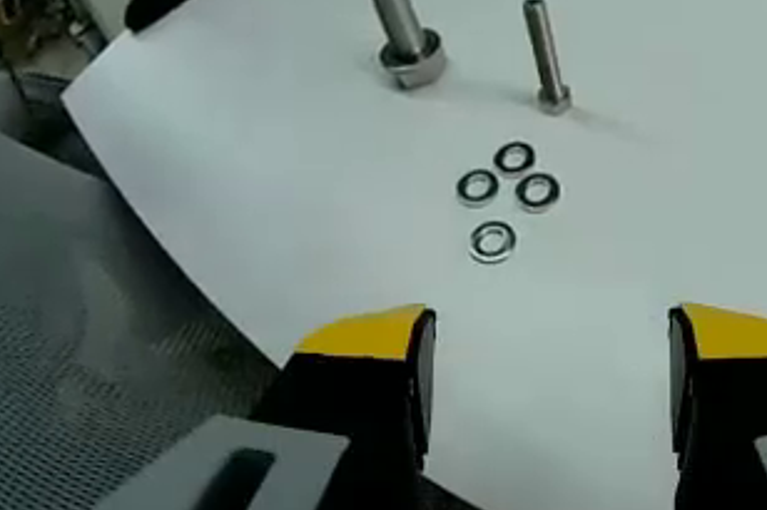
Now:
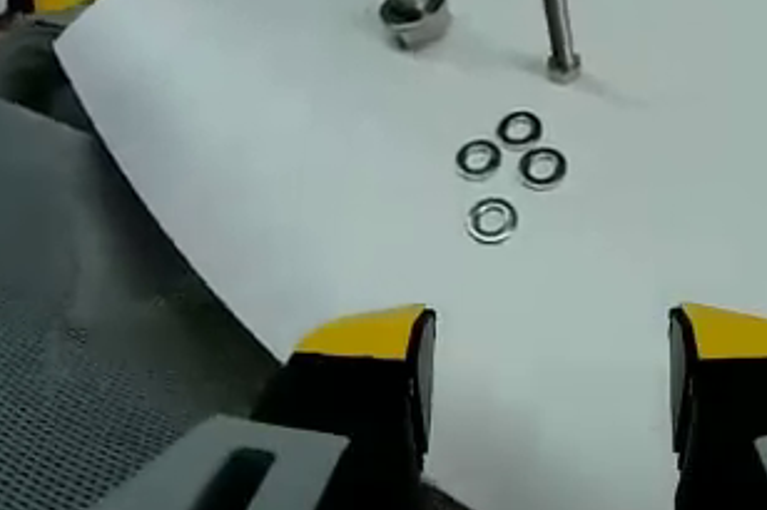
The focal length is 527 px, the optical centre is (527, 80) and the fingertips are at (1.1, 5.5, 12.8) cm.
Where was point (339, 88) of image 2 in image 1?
[343, 128]
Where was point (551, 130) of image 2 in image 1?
[544, 157]
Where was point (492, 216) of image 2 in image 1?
[492, 238]
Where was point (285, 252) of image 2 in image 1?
[296, 279]
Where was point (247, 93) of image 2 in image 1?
[254, 136]
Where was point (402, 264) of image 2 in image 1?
[406, 283]
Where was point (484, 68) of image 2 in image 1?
[479, 104]
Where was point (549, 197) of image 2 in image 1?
[545, 219]
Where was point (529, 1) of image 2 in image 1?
[516, 38]
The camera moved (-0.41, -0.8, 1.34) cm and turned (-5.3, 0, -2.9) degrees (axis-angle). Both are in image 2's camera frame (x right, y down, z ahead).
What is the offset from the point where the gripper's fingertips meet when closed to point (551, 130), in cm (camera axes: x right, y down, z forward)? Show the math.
In image 1: (544, 157)
Lens distortion: small
Corrected for the turn = (544, 157) rotated by (5.3, 0, 2.9) degrees = (541, 109)
Shift in y = 109 − 130 = -21 px
Pixels from centre = 109 − 80 = 29 px
Depth = (focal length × move down − pixels from centre × move ahead) / shift = (527 × (-0.8) − 29 × 1.34) / (-21) = (-421.6 − 38.86) / (-21) = -460.46 / (-21) = 21.9 cm
Right of the camera = (x − centre x) × depth / focal length = (551 − 527) × 21.9 / 527 = 1.0 cm
Down from the camera = (y − centre y) × depth / focal length = (130 − 80) × 21.9 / 527 = 2.1 cm
From the fingertips = (right, down, depth) − fingertips = (1.0, 2.1, 21.9) − (1.1, 5.5, 12.8) = (-0.1, -3.4, 9.1) cm
Between the fingers? no
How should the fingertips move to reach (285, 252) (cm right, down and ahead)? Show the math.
In image 1: (296, 279)
Lens distortion: too large to triangulate
Depth by eye ≈ 19.8 cm
Right of the camera ≈ -10.3 cm
Down from the camera ≈ 7.3 cm
From the fingertips = (right, down, depth) − fingertips = (-10.3, 7.3, 19.8) − (1.1, 5.5, 12.8) = (-11.4, 1.8, 7.0) cm
Between the fingers? no
